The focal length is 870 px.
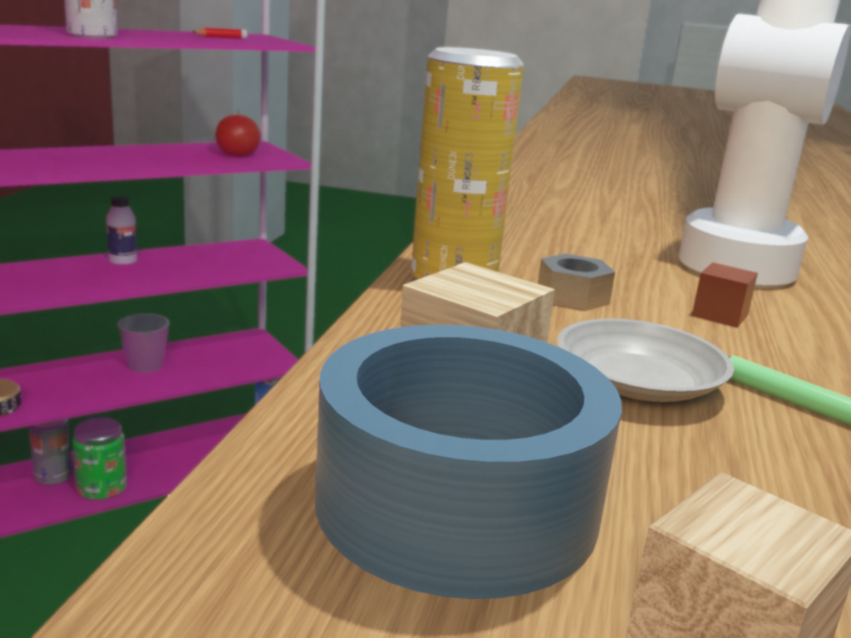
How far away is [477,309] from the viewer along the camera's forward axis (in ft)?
1.165

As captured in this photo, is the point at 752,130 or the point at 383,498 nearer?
the point at 383,498

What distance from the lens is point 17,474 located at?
5.353 feet

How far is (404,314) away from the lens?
0.379 m

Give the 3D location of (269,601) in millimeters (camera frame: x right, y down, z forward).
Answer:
(-46, 82, 255)

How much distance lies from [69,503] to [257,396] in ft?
1.281

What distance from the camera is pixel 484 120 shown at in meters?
0.470

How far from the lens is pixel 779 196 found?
1.827 ft

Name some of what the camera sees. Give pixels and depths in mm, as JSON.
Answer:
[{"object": "can", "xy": [465, 159], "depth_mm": 477}, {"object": "nut", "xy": [575, 283], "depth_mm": 497}]

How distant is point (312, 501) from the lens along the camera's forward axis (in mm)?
304

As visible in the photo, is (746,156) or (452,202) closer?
(452,202)

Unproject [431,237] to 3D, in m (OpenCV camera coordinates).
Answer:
(0.004, -0.047, 0.500)

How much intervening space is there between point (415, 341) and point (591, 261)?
9.03 inches

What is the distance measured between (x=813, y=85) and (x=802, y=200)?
1.102ft

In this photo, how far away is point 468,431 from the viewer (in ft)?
1.119

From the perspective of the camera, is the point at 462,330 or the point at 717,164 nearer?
the point at 462,330

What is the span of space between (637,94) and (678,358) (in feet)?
3.937

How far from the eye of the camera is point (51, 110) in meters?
3.563
